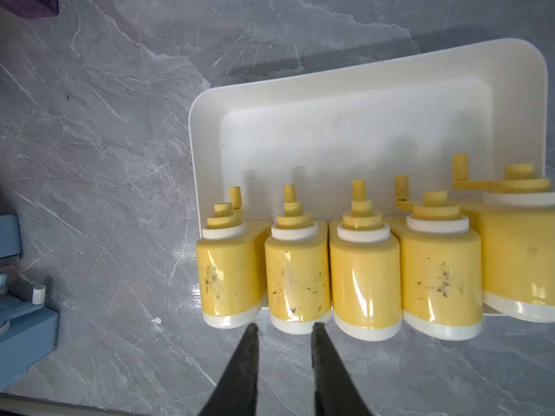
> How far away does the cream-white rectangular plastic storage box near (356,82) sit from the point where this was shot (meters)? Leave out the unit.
0.195
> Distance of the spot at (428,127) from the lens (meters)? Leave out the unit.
0.203
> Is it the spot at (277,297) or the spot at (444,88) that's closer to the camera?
spot at (277,297)
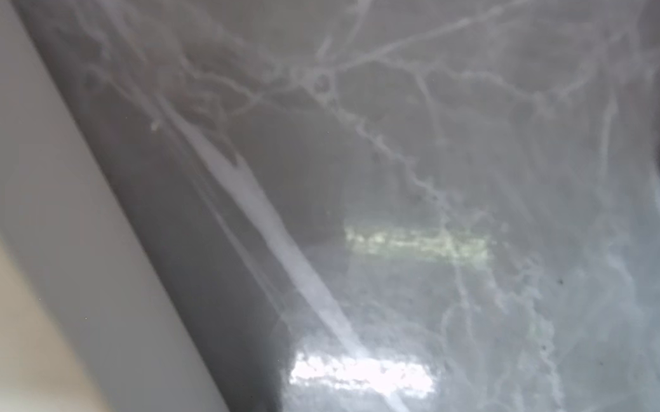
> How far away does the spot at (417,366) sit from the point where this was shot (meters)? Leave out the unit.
0.093
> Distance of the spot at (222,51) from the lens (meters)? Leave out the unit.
0.064
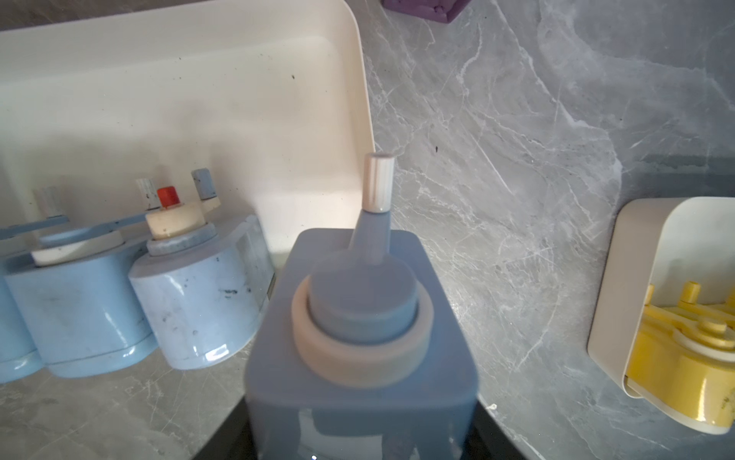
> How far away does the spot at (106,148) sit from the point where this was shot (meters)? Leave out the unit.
0.186
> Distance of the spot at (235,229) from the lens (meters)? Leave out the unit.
0.163
